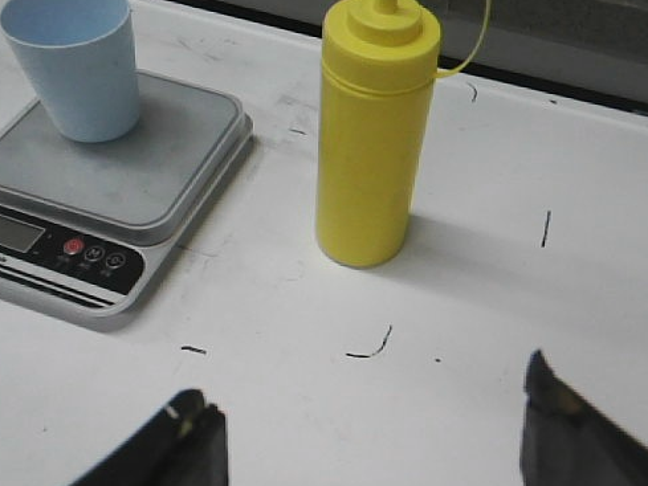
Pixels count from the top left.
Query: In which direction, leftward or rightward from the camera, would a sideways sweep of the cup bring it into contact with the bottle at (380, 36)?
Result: rightward
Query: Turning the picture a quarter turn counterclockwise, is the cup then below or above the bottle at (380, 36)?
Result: below
